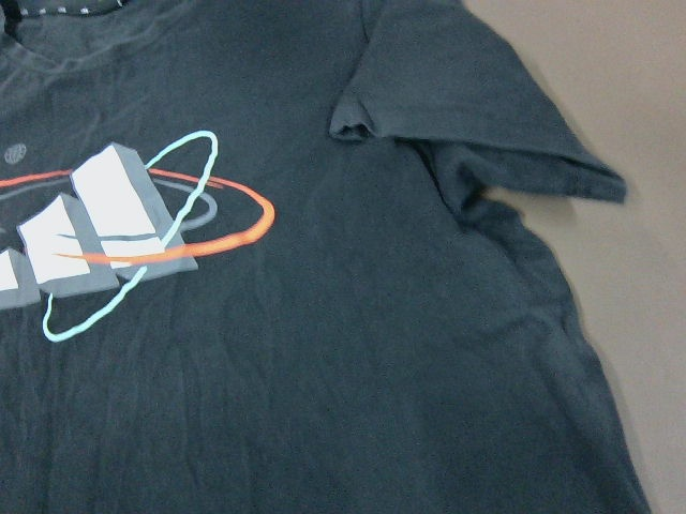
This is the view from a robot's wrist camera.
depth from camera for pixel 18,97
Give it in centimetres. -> 37.5 cm.
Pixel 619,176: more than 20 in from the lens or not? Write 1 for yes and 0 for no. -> 0
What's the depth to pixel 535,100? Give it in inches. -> 11.4 in.
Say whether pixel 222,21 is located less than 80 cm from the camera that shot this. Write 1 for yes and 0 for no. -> 1
